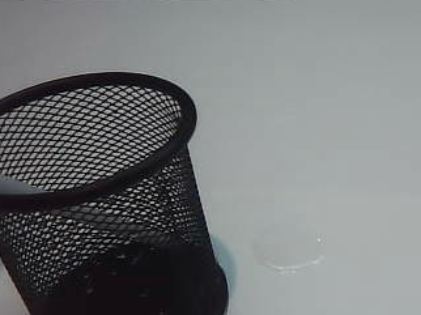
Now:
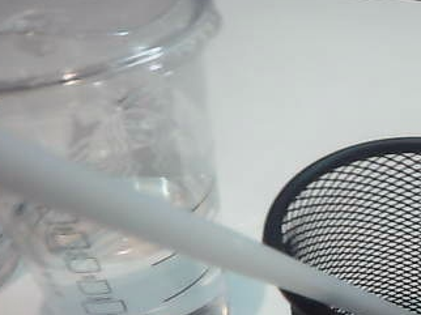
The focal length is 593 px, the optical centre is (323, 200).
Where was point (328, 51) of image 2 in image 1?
[78, 47]
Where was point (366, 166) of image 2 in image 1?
[45, 104]
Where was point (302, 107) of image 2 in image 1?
hidden
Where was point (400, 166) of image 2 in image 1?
[76, 101]
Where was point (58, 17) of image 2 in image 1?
out of view
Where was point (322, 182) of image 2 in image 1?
[2, 119]
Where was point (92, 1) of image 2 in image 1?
out of view
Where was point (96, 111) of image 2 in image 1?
out of view
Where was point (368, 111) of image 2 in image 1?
hidden
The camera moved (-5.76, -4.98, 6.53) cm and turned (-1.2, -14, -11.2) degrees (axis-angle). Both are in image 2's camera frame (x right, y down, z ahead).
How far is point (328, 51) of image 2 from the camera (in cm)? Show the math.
Match in image 1: (78, 47)
Lens distortion: small
Corrected for the turn = (78, 47) rotated by (1.2, 14, 11.2) degrees = (266, 15)
Disparity in x = 266 - 328 = -62 px
Pixels from centre = 266 - 323 = -57 px
Depth = (focal length * move right - pixels from centre * move ahead) / disparity = (593 * (-5.76) - (-57) * 6.53) / (-62) = (-3415.68 - (-372.21)) / (-62) = -3043.47 / (-62) = 49.1 cm
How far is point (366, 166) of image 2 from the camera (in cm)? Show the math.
Match in image 1: (45, 104)
Lens distortion: small
Corrected for the turn = (45, 104) rotated by (1.2, 14, 11.2) degrees = (228, 64)
Disparity in x = 228 - 366 = -138 px
Pixels from centre = 228 - 323 = -95 px
Depth = (focal length * move right - pixels from centre * move ahead) / disparity = (593 * (-5.76) - (-95) * 6.53) / (-138) = (-3415.68 - (-620.35)) / (-138) = -2795.33 / (-138) = 20.3 cm
